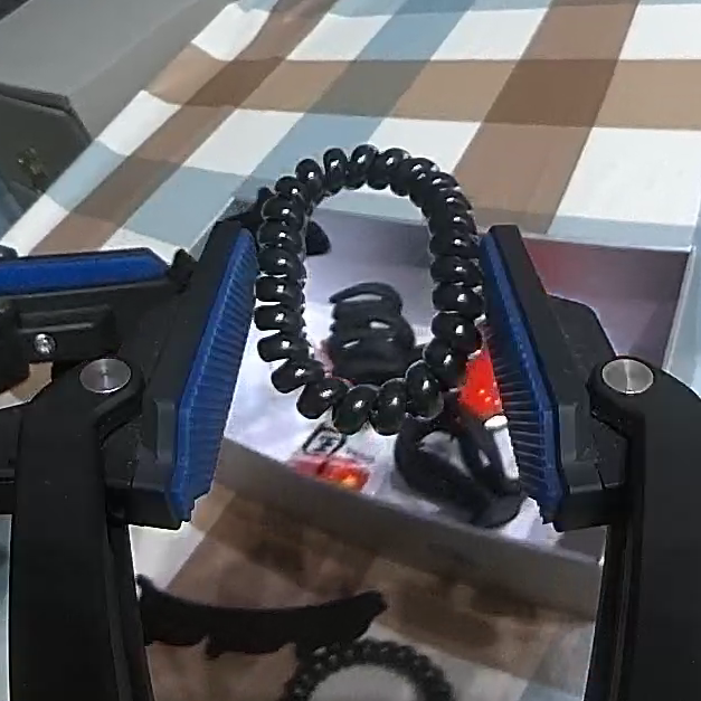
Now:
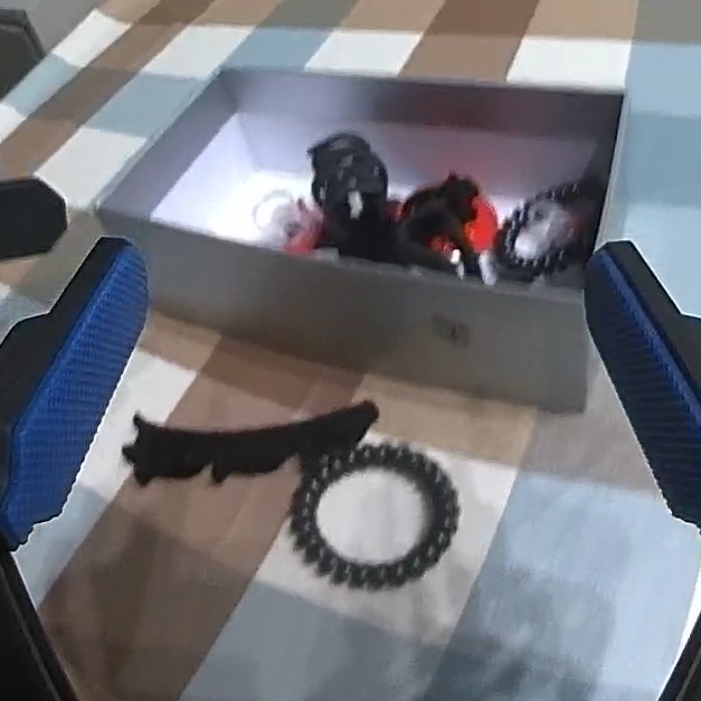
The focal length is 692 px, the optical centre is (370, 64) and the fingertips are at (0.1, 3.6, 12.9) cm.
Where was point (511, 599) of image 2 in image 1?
out of view
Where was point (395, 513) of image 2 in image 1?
out of view
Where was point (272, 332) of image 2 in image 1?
[286, 501]
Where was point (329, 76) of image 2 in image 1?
[364, 216]
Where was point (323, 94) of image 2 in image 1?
[356, 234]
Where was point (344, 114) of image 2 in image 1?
[379, 253]
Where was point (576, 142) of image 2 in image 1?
[632, 304]
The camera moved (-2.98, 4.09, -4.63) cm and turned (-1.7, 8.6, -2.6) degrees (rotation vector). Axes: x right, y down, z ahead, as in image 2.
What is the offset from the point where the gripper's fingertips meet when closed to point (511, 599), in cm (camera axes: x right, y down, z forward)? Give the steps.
Same point in image 1: out of view, so can't triangulate
Estimated depth ≈ 14.8 cm
Right of the camera ≈ 4.0 cm
Down from the camera ≈ 15.0 cm
Offset = (right, down, depth) - fingertips = (4.0, 15.0, 14.8) - (0.1, 3.6, 12.9) = (3.9, 11.4, 1.9) cm
Between the fingers? no
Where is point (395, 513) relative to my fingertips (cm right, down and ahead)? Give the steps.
Same point in image 1: out of view, so can't triangulate
Estimated depth ≈ 18.0 cm
Right of the camera ≈ 0.8 cm
Down from the camera ≈ 13.8 cm
Offset = (right, down, depth) - fingertips = (0.8, 13.8, 18.0) - (0.1, 3.6, 12.9) = (0.7, 10.2, 5.1) cm
Between the fingers? no
